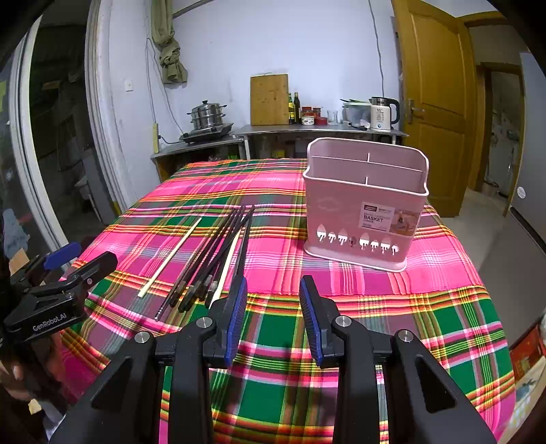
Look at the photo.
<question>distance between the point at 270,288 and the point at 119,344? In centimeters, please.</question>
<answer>19.9 cm</answer>
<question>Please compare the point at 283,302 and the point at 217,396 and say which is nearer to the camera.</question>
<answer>the point at 217,396</answer>
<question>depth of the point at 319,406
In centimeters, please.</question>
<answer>12.1 cm</answer>
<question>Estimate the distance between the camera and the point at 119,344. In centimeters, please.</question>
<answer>17.0 cm</answer>
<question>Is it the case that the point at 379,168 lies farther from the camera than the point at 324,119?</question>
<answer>no</answer>
